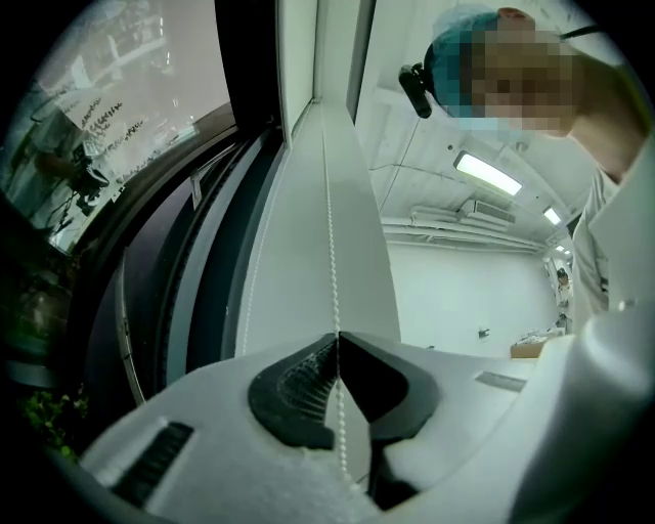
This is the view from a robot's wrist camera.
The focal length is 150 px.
Q: Quick one: depth of the spot at (342, 149) in inches?
A: 15.3 inches.
Q: Quick one: depth of the spot at (313, 123) in inches?
A: 19.3 inches.
Q: Quick one: depth of the spot at (238, 225) in inches?
A: 8.3 inches.
Q: Quick one: depth of the spot at (222, 155) in inches?
A: 11.1 inches.
